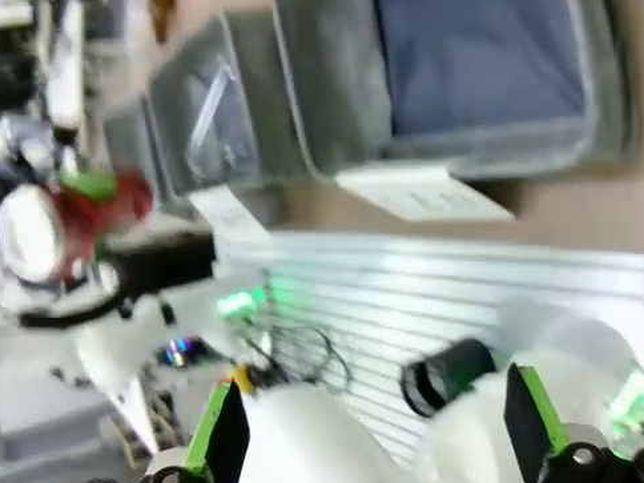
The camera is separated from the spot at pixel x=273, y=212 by 64.9 cm.
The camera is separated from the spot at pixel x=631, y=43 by 27.3 cm.
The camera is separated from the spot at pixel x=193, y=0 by 80.5 cm.
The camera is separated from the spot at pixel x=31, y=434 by 481.8 cm.
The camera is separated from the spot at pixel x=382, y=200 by 43.0 cm.
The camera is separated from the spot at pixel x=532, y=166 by 27.5 cm.
